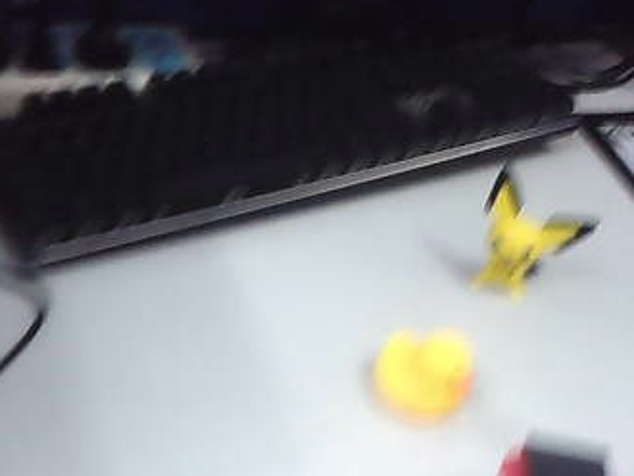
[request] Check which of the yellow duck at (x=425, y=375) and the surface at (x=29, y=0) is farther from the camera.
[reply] The more distant is the surface at (x=29, y=0).
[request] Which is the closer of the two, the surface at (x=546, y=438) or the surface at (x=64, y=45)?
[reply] Should be the surface at (x=546, y=438).
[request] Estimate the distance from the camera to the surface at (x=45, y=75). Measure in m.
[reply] The depth is 0.647 m.
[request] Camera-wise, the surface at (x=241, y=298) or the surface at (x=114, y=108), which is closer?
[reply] The surface at (x=241, y=298) is in front.
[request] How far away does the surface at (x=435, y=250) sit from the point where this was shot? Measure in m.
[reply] I'd estimate 0.562 m.
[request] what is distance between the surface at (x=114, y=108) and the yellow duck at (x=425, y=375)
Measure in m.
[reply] Approximately 0.284 m.
